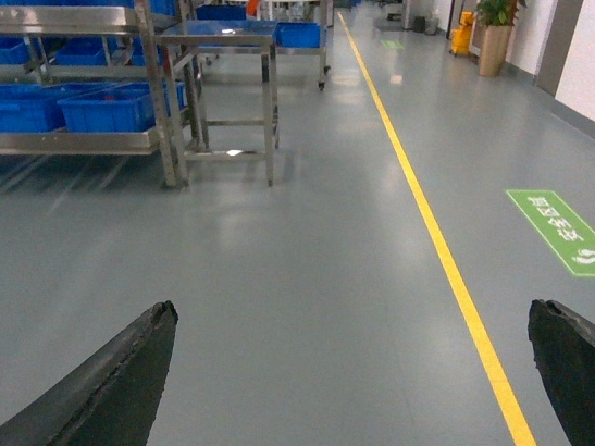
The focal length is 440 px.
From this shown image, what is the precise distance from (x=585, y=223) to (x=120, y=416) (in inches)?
95.60

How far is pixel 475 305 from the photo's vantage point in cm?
155.9

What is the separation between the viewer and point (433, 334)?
143.8 centimetres

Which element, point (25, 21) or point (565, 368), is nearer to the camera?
point (565, 368)

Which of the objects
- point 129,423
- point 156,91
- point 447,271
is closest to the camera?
point 129,423

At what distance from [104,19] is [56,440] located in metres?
2.11

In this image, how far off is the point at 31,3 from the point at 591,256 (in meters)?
2.73

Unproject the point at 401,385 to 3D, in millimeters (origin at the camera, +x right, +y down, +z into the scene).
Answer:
(305, 476, 1268)

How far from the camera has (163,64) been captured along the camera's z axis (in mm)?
2155

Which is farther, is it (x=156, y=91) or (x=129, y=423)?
(x=156, y=91)

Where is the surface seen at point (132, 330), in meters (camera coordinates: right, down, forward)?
(-0.032, 0.021, 0.087)

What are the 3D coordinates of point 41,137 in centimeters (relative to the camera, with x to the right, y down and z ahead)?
(-120.3, -40.3, 208.8)

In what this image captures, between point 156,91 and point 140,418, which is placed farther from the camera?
point 156,91

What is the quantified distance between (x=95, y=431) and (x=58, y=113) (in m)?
2.49

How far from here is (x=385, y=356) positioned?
1363 mm

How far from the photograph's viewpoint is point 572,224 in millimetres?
2039

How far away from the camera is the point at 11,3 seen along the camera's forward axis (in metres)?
1.90

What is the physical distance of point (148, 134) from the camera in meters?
2.10

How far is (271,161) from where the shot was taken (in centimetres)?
231.6

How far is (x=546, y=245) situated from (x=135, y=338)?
213.1cm

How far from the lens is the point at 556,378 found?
0.09 metres

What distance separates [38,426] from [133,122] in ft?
7.19

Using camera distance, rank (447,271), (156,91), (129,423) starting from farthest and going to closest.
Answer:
1. (156,91)
2. (447,271)
3. (129,423)
